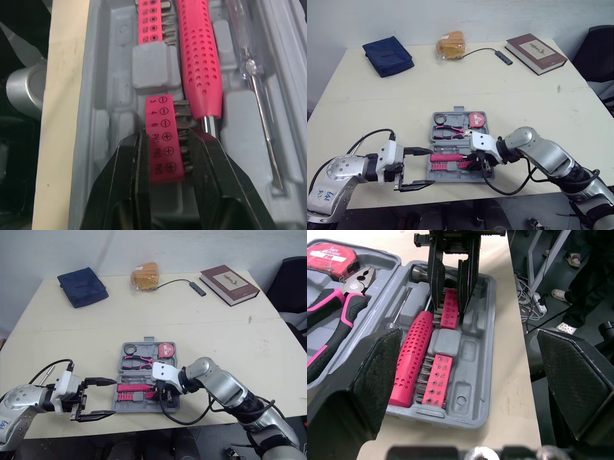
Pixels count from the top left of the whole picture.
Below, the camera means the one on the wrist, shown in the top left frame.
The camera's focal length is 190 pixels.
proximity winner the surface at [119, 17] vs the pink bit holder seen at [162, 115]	pink bit holder seen at [162, 115]
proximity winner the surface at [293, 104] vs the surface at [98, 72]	surface at [293, 104]
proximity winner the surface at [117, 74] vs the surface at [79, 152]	surface at [79, 152]
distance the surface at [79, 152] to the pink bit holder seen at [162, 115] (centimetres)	4.9
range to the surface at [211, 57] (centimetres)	11.0
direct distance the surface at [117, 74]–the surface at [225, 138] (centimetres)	8.2
